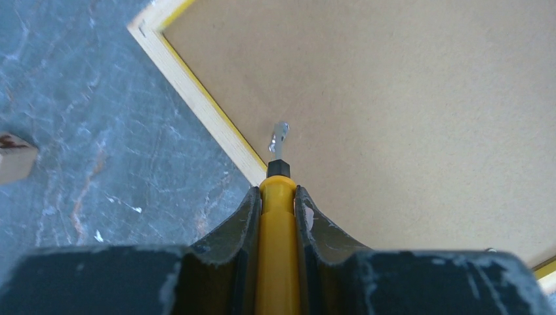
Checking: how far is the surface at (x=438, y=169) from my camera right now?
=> About 0.205 metres
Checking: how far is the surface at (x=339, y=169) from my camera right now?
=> About 0.212 metres
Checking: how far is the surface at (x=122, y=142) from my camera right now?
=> About 0.230 metres
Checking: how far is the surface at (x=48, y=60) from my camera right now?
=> About 0.220 metres
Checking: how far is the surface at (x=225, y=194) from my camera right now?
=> About 0.232 metres
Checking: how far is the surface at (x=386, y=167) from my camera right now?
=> About 0.208 metres
